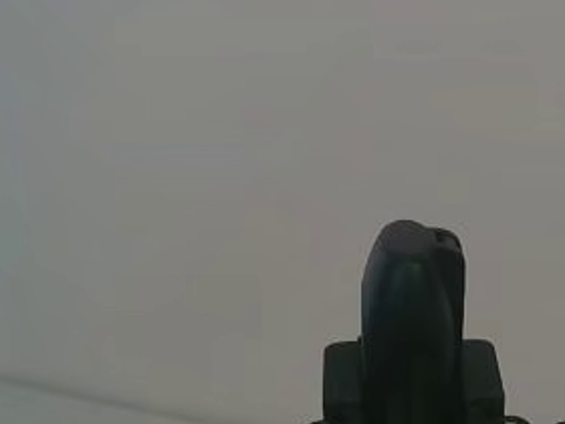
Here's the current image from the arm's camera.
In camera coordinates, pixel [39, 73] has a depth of 27.2 inches.
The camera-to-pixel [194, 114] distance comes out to 24.9 inches.
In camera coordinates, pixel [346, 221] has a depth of 23.5 inches.
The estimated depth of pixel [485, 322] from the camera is 22.4 inches.
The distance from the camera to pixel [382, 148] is 22.3 inches.
